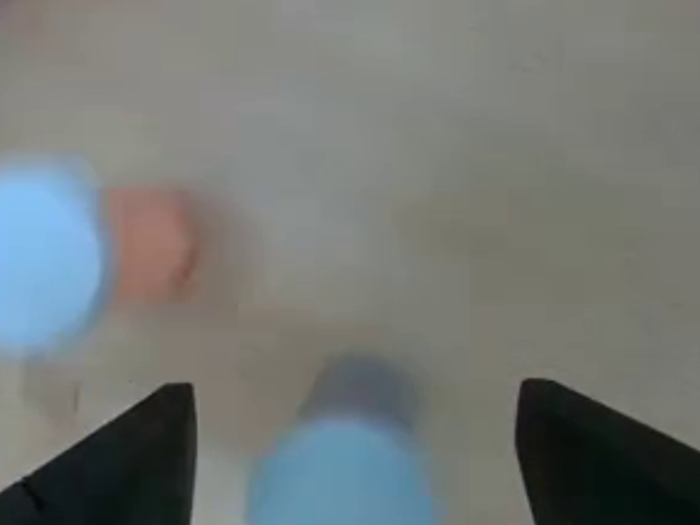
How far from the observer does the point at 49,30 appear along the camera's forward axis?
0.165m

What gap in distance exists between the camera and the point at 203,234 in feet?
0.546

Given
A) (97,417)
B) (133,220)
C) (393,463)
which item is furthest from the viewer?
(97,417)

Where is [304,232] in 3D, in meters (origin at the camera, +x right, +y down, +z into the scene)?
(-0.010, -0.006, 0.165)

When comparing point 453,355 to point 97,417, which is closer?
point 453,355

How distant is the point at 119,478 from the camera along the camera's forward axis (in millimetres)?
74

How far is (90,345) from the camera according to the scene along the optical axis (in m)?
0.169

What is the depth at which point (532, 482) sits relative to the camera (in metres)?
0.103

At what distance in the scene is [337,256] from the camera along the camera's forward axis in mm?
165

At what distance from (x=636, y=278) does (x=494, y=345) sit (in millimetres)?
31

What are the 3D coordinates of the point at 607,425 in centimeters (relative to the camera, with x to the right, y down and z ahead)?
(2.9, 1.8, 9.0)

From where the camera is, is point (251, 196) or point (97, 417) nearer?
point (251, 196)

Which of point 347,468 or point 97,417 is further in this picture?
point 97,417

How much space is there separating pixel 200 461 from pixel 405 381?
3.08 inches

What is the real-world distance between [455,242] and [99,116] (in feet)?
0.265

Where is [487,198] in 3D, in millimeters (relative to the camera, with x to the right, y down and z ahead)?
(28, -13, 163)

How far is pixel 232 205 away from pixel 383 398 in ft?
0.171

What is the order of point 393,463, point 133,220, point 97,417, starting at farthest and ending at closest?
point 97,417 > point 133,220 > point 393,463

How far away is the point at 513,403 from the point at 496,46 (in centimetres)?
7.3

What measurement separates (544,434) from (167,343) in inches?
3.75

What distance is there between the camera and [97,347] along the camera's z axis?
0.169m

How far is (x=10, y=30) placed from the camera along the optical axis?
166mm

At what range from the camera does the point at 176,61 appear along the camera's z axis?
164mm
